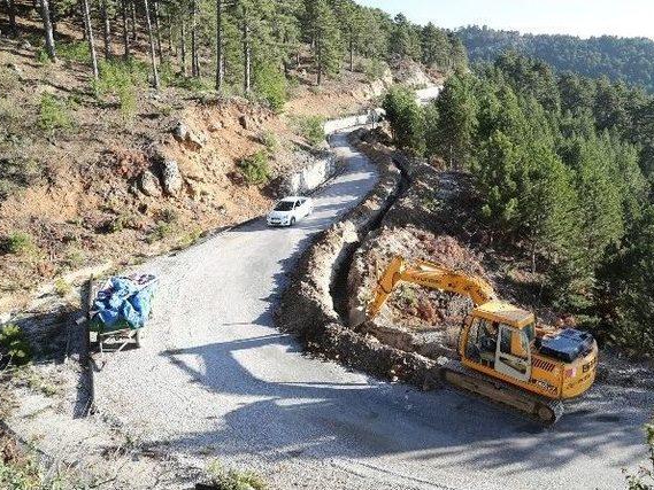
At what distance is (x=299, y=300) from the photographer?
23.6 meters

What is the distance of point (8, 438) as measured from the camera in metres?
15.8

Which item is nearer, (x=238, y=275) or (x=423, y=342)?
(x=423, y=342)

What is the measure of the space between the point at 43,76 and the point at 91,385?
2881cm

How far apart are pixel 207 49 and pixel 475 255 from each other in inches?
2056

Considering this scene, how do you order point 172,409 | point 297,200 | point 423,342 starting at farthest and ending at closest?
point 297,200 > point 423,342 > point 172,409

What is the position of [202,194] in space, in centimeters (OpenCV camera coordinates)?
(-786, -320, 3743)

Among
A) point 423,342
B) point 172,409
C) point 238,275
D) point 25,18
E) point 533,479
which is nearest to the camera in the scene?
point 533,479

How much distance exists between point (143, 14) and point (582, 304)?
59.2 metres

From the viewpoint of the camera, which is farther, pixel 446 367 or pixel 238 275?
pixel 238 275

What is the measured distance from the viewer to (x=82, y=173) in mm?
33048

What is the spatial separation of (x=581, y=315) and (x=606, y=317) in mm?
1823

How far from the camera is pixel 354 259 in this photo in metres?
29.3

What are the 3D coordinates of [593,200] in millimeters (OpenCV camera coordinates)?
(20112, -3380, 44147)

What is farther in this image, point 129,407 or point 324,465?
point 129,407

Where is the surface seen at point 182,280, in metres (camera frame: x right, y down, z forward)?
(-6.55, 1.61, 26.74)

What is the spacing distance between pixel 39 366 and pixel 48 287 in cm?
699

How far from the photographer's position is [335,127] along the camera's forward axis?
250 feet

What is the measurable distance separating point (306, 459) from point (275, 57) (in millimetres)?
60407

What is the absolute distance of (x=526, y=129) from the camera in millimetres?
58992

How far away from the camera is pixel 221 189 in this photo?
3901 centimetres

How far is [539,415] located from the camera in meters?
16.0

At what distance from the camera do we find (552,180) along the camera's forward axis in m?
37.1
